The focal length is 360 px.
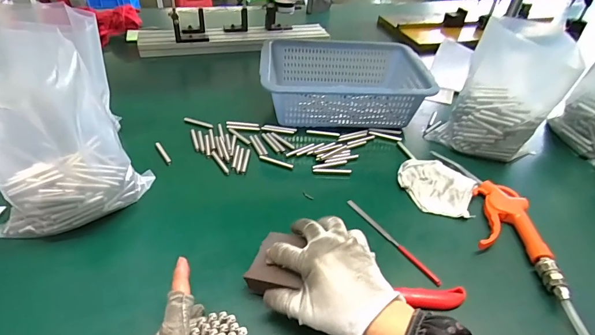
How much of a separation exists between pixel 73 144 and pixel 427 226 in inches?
16.99

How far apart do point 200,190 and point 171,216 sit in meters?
0.058

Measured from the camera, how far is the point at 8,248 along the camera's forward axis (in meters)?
0.424

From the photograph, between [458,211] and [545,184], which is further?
[545,184]

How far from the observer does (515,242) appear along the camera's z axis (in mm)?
472

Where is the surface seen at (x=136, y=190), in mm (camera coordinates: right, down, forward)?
(-221, 31, 501)

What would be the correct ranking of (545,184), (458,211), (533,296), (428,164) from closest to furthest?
(533,296) → (458,211) → (428,164) → (545,184)

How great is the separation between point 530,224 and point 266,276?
0.349m

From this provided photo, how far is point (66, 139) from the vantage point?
0.360 metres

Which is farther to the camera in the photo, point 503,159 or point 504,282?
point 503,159

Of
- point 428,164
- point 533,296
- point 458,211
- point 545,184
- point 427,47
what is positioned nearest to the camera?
point 533,296

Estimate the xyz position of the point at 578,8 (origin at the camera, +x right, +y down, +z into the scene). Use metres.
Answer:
(0.954, -0.538, 1.236)

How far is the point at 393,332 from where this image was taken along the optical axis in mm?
291

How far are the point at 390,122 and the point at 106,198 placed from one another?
0.479m

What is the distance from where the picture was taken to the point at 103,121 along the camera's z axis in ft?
1.424

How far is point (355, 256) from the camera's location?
348 mm

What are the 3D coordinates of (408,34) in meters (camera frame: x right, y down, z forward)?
(0.344, -0.414, 1.131)

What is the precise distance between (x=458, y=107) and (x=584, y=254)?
0.354 meters

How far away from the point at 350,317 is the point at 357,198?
0.243 meters

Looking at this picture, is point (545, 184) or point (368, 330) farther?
point (545, 184)

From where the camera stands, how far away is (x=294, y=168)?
22.45 inches

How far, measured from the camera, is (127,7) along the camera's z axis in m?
0.991

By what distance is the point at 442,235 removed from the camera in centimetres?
47.7
